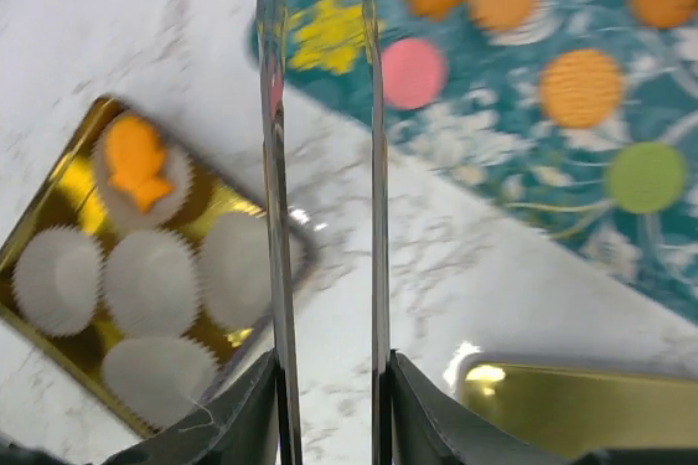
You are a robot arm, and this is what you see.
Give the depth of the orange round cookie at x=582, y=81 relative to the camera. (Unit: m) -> It's roughly 0.30 m from the lens.
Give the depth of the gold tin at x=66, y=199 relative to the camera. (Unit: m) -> It's roughly 0.33 m from the lens.
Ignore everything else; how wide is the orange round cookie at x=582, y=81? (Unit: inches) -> Around 2 in, I'd say.
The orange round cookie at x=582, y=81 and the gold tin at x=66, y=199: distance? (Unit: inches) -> About 14 in, straight-line.
